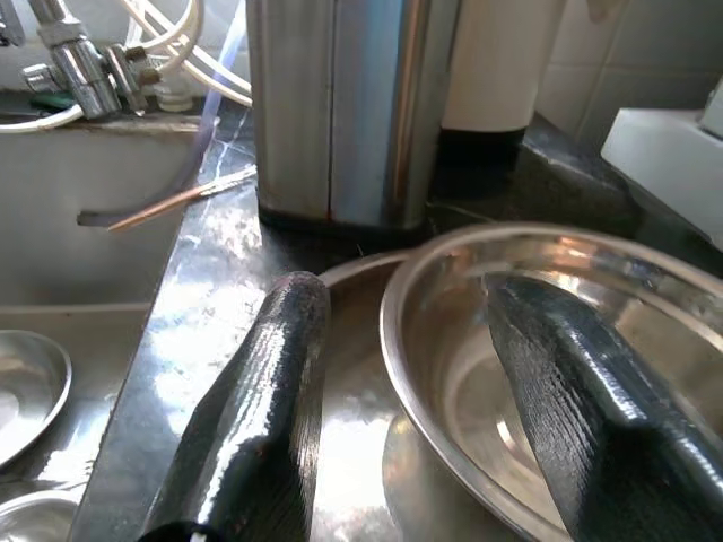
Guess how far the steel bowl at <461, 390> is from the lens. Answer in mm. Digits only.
172
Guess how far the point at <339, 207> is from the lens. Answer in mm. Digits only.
267
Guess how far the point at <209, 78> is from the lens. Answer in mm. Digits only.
371
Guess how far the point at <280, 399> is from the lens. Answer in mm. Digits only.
61
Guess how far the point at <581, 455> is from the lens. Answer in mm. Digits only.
63
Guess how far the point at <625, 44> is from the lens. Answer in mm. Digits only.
508
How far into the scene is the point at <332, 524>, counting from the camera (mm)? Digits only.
140
